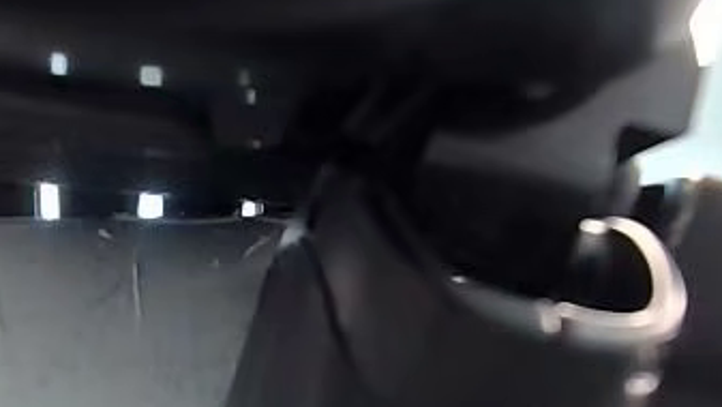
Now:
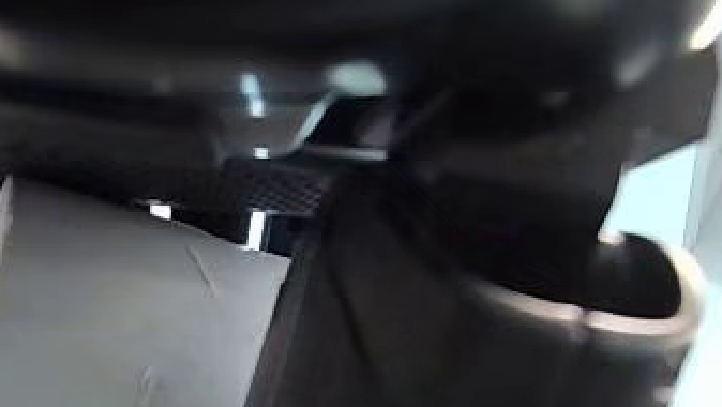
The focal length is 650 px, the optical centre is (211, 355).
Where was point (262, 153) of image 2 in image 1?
moved
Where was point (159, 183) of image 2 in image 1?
moved
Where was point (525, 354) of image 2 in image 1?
on the gripper
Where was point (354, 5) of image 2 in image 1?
on the gripper
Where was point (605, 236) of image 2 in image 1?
on the gripper
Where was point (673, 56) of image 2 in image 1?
on the gripper
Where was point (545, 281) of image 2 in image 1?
on the gripper
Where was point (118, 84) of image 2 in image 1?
on the gripper
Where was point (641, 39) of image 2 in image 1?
on the gripper
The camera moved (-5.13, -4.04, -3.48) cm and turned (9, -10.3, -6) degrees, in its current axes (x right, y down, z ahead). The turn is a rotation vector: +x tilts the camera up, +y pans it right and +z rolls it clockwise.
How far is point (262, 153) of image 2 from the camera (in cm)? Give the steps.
Match in image 1: it moved, so can't triangulate
Depth by eye ≈ 5.8 cm
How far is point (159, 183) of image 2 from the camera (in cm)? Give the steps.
Match in image 1: it moved, so can't triangulate
Depth by eye ≈ 7.3 cm
